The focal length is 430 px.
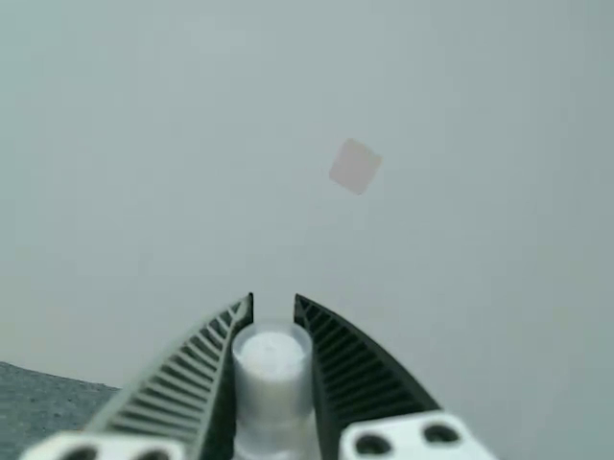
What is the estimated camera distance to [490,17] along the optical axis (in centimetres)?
51.6

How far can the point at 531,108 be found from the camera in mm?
572

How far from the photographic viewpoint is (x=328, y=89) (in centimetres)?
51.9

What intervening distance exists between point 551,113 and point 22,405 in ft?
2.253

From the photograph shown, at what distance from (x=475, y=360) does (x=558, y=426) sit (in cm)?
21.2

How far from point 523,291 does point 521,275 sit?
0.031 meters

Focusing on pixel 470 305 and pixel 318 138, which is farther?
pixel 470 305

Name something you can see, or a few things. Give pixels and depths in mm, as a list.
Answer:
- pale wall (145,144): 487 mm

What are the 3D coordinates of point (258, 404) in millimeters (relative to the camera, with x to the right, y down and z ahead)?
(-11, 41, 104)

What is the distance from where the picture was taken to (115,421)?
0.078m

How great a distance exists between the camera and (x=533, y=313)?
2.303 ft

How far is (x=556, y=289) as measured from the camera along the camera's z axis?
69.6 centimetres

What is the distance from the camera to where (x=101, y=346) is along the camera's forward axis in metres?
0.536

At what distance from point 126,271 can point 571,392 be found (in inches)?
29.01

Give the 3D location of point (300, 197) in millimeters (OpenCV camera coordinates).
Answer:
(-6, -45, 547)

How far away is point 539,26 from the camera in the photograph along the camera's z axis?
53.1 cm

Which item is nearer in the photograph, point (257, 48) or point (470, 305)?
point (257, 48)
